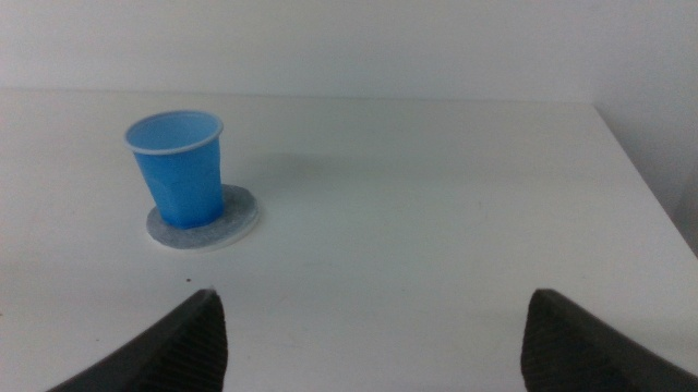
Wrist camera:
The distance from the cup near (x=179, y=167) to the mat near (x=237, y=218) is seven centimetres.
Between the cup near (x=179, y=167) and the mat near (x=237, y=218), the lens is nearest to the cup.
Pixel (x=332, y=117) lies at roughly fifty-eight centimetres from the camera.
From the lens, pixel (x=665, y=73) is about fifty-six centimetres away.
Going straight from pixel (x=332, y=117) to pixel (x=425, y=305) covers thirty-one centimetres.
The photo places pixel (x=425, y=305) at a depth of thirty-three centimetres.
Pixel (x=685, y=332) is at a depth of thirty centimetres.
